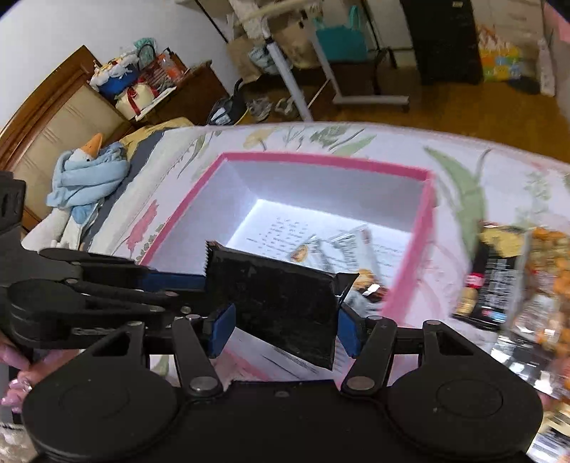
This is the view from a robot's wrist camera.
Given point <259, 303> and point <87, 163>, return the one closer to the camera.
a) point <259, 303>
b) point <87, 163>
a
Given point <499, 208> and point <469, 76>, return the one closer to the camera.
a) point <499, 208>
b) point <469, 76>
a
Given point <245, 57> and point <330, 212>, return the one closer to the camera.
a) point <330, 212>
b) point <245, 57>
a
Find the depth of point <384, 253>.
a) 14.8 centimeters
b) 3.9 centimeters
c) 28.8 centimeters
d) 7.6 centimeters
c
